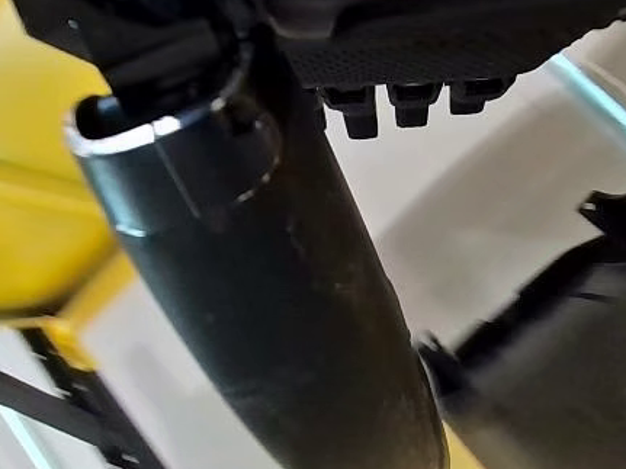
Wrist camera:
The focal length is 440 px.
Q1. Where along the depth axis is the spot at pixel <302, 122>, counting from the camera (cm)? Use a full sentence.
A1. The range from the camera to the spot at pixel <302, 122> is 5.8 centimeters.

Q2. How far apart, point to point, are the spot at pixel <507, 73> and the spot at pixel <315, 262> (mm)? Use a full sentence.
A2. Measured point to point, the spot at pixel <507, 73> and the spot at pixel <315, 262> are 41 millimeters apart.

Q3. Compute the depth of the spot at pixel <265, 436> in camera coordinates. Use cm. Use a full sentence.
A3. The estimated depth of the spot at pixel <265, 436> from the camera is 7.6 centimeters.

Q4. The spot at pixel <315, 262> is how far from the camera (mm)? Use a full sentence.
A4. The range from the camera to the spot at pixel <315, 262> is 62 millimeters.

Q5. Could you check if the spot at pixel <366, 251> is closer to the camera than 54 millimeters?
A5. No.

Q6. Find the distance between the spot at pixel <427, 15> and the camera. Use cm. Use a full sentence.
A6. The spot at pixel <427, 15> has a depth from the camera of 5.0 centimeters.

